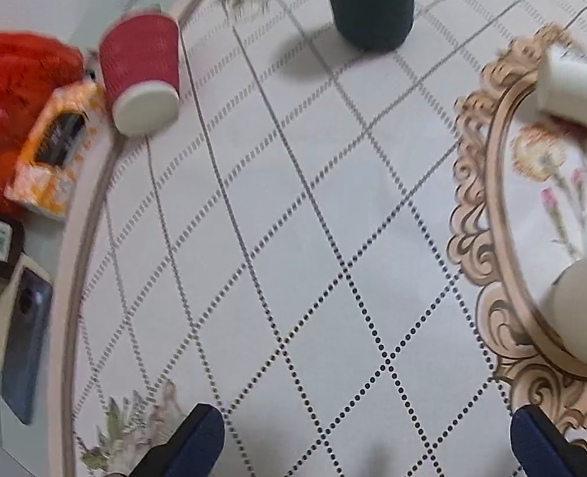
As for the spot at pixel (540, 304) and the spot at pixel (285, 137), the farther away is the spot at pixel (285, 137).
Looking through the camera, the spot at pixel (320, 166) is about 27.5 centimetres away.
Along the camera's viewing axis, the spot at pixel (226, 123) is 31.0 centimetres out.
